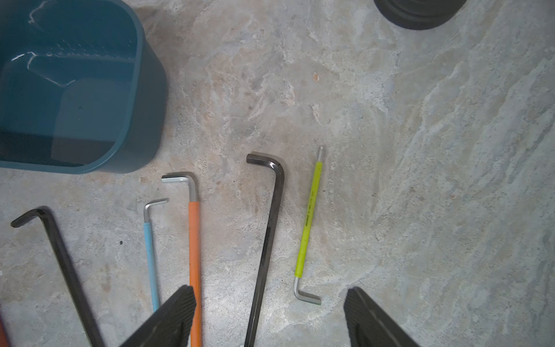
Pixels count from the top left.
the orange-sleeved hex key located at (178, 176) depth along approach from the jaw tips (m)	0.145
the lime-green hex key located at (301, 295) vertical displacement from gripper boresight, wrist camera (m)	down: 0.108
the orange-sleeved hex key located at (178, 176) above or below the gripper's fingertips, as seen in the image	above
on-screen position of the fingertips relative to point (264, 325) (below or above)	above
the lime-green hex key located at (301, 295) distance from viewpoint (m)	0.211
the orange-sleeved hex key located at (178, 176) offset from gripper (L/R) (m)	left: 0.110
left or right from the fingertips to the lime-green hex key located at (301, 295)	right
